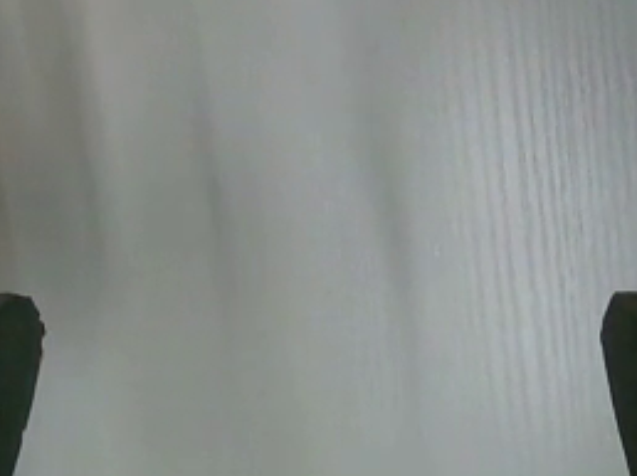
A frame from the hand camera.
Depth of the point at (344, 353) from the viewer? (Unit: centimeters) The camera is 29.7 cm from the point at (344, 353).
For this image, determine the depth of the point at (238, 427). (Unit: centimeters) 34.4 cm.
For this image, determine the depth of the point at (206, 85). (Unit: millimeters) Estimated at 308 mm.
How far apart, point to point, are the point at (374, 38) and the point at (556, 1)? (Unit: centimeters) Around 5.6 cm, point to point.
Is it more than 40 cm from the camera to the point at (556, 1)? no
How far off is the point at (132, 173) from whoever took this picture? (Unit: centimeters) 34.8 cm.
